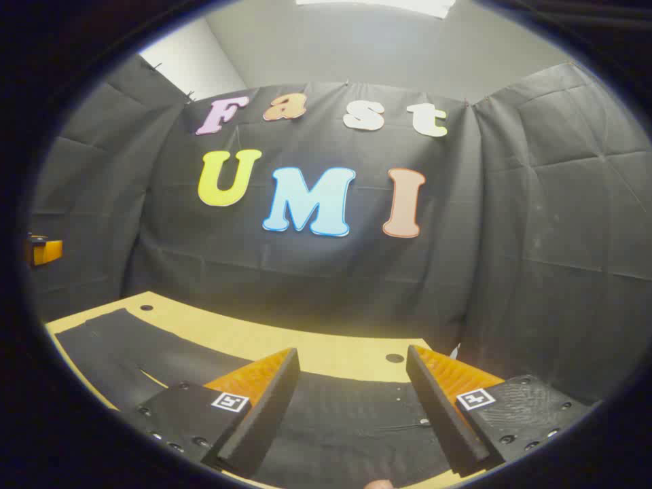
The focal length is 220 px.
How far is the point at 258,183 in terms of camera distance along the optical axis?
0.917 m

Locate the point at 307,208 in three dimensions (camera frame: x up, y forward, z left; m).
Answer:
(0.163, 0.861, 0.077)

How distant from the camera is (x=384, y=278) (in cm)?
82.3

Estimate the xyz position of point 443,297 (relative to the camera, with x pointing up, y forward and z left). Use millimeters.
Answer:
(-249, 779, -482)

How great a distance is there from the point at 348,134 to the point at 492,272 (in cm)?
90.3

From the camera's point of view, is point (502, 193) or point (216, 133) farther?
point (216, 133)

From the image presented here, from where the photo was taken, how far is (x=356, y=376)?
43.4 centimetres

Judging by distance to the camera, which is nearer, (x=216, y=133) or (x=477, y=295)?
(x=477, y=295)

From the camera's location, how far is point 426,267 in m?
0.808

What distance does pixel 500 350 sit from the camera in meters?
0.463

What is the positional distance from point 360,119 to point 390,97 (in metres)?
0.281

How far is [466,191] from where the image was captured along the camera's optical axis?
0.760 meters

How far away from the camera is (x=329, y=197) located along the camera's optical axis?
85.0cm

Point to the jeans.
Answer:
[353, 421]

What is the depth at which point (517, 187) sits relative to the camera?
0.540 m

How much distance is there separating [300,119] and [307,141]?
0.588ft

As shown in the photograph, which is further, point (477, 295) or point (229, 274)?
point (229, 274)

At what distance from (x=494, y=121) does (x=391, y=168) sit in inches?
24.91
